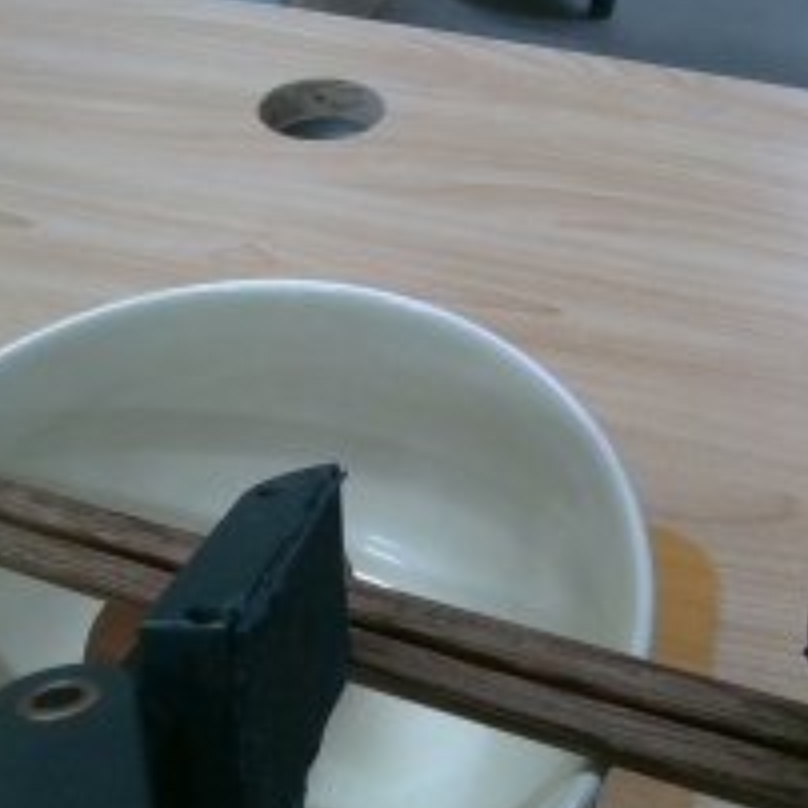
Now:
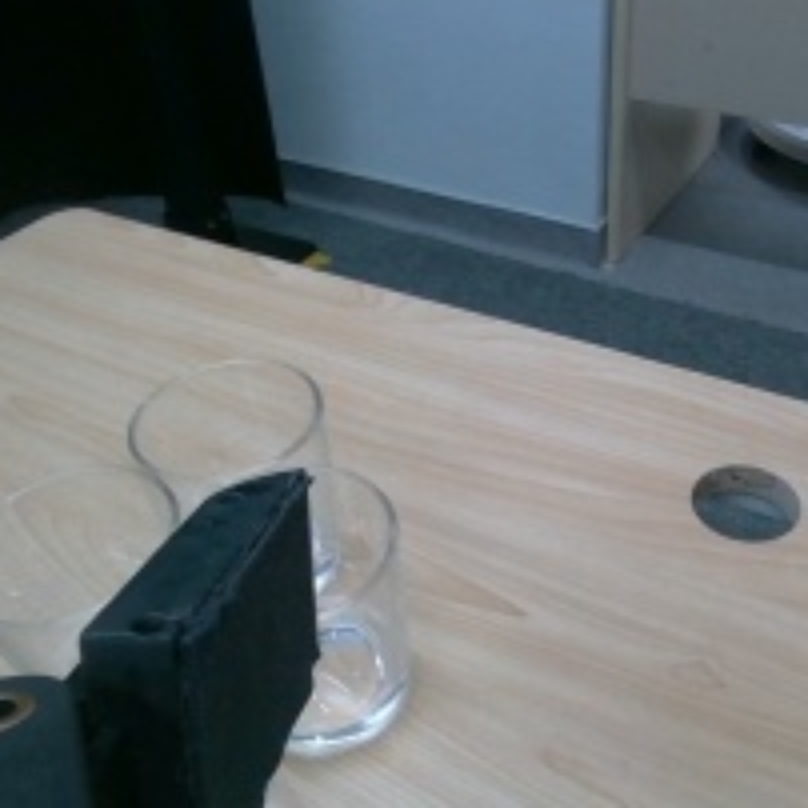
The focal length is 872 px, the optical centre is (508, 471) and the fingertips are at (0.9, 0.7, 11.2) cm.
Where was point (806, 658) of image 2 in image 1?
[377, 229]
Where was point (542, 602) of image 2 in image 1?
[55, 210]
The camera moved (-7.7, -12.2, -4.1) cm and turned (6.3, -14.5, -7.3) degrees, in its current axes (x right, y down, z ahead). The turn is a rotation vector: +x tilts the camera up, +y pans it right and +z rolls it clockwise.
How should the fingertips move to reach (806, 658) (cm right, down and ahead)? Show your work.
In image 1: (377, 229)
Lens distortion: small
Corrected for the turn = (377, 229) rotated by (-6.3, 14.5, 7.3) degrees = (624, 330)
Parallax in y = 330 - 658 = -328 px
Pixels from centre = 330 - 471 = -141 px
Depth = (focal length * move down - pixels from centre * move ahead) / parallax = (872 * (-12.2) - (-141) * (-4.1)) / (-328) = (-10638.4 - 578.1) / (-328) = -11216.5 / (-328) = 34.2 cm
Right of the camera = (x - centre x) * depth / focal length = (806 - 508) * 34.2 / 872 = 11.7 cm
Down from the camera = (y - centre y) * depth / focal length = (658 - 471) * 34.2 / 872 = 7.3 cm
Offset = (right, down, depth) - fingertips = (11.7, 7.3, 34.2) - (0.9, 0.7, 11.2) = (10.8, 6.6, 23.0) cm
Between the fingers? no
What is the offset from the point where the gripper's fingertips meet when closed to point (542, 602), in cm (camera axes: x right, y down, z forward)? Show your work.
In image 1: (55, 210)
Lens distortion: small
Corrected for the turn = (55, 210) rotated by (-6.3, 14.5, 7.3) degrees = (341, 293)
Parallax in y = 293 - 602 = -309 px
Pixels from centre = 293 - 471 = -178 px
Depth = (focal length * move down - pixels from centre * move ahead) / parallax = (872 * (-12.2) - (-178) * (-4.1)) / (-309) = (-10638.4 - 729.8) / (-309) = -11368.2 / (-309) = 36.8 cm
Right of the camera = (x - centre x) * depth / focal length = (542 - 508) * 36.8 / 872 = 1.4 cm
Down from the camera = (y - centre y) * depth / focal length = (602 - 471) * 36.8 / 872 = 5.5 cm
Offset = (right, down, depth) - fingertips = (1.4, 5.5, 36.8) - (0.9, 0.7, 11.2) = (0.5, 4.8, 25.6) cm
Between the fingers? no
